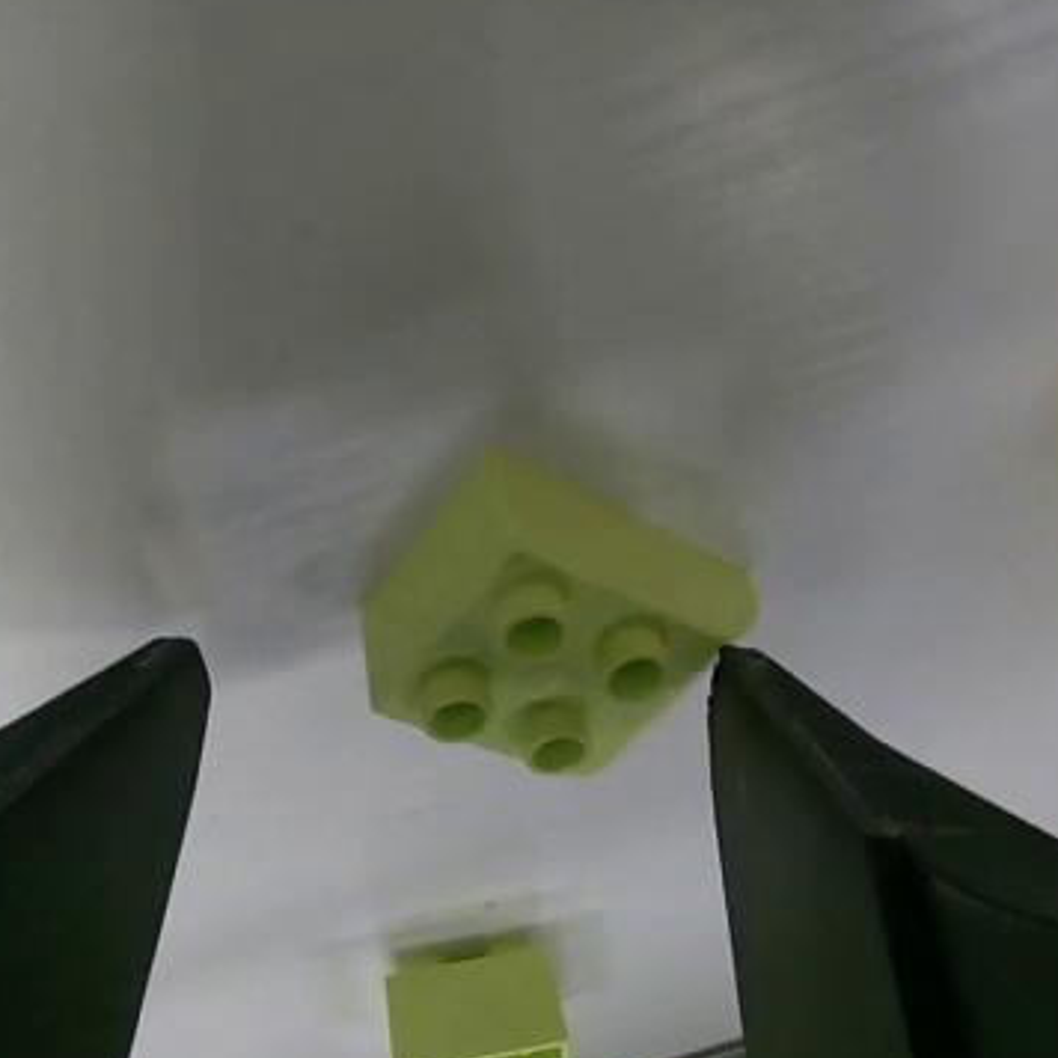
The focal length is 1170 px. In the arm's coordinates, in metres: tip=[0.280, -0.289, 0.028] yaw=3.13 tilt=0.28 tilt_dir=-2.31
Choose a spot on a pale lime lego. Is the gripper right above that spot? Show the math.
Pale lime lego: pixel (548, 625)
Going straight down, the gripper lands at: (437, 670)
Offset right in the picture ≈ 0.014 m
Offset up in the picture ≈ 0.010 m
Picture right, in the arm's axes = (cos(yaw), sin(yaw)) = (cos(3.13), sin(3.13)) = (-1.000, 0.012)
Picture up, in the arm's axes = (-sin(yaw), cos(yaw)) = (-0.012, -1.000)
Move = offset right · picture right + offset up · picture up = 0.014 · (-1.000, 0.012) + 0.010 · (-0.012, -1.000) = (-0.014, -0.010) m
Goal = tip + move = (0.280, -0.289) + (-0.014, -0.010) = (0.266, -0.299) m
Length of the move = √((-0.014)² + (-0.010)²) = 0.017 m
Lined up (within 0.02 m)? 0.017 < 0.02, so yes
